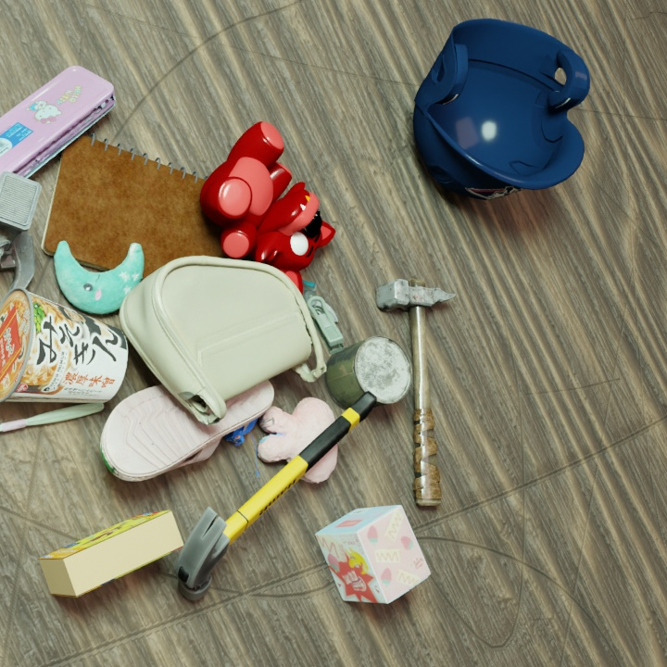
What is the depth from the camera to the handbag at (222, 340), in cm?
99.3
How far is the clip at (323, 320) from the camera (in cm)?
102.5
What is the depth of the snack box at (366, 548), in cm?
105.0
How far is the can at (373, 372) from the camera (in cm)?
112.4
